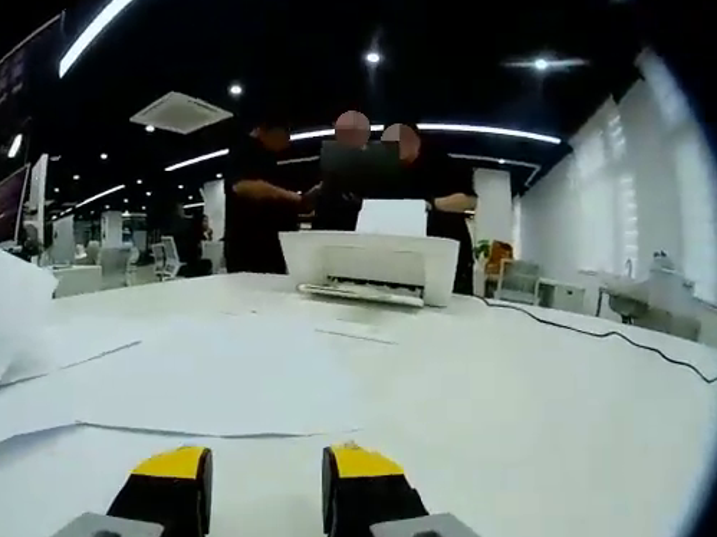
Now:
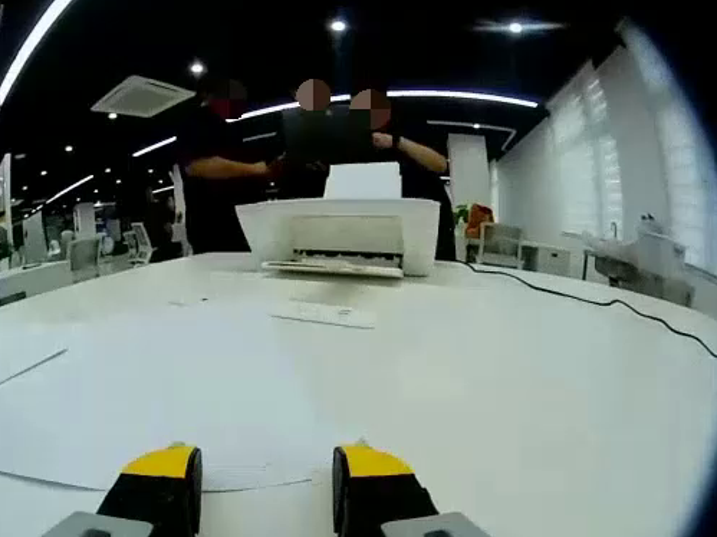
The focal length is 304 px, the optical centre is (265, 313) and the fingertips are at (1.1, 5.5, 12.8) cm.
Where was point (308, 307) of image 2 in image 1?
[337, 328]
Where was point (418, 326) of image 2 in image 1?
[435, 345]
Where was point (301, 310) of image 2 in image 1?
[331, 330]
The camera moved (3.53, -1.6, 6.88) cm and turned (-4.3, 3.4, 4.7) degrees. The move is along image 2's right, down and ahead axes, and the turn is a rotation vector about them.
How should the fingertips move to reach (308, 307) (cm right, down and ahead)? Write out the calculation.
Match in image 1: (337, 328)
Lens distortion: too large to triangulate
Depth by eye ≈ 35.9 cm
Right of the camera = (x - centre x) × depth / focal length = (308 - 265) × 35.9 / 304 = 5.1 cm
Down from the camera = (y - centre y) × depth / focal length = (307 - 313) × 35.9 / 304 = -0.7 cm
From the fingertips = (right, down, depth) - fingertips = (5.1, -0.7, 35.9) - (1.1, 5.5, 12.8) = (4.0, -6.2, 23.1) cm
If I closed now, would that point be between the fingertips? no
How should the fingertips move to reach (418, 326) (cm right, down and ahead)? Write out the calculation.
Match in image 1: (435, 345)
Lens distortion: too large to triangulate
Depth by eye ≈ 27.4 cm
Right of the camera ≈ 15.2 cm
Down from the camera ≈ 1.3 cm
From the fingertips = (right, down, depth) - fingertips = (15.2, 1.3, 27.4) - (1.1, 5.5, 12.8) = (14.1, -4.2, 14.6) cm
If I closed now, would that point be between the fingertips? no
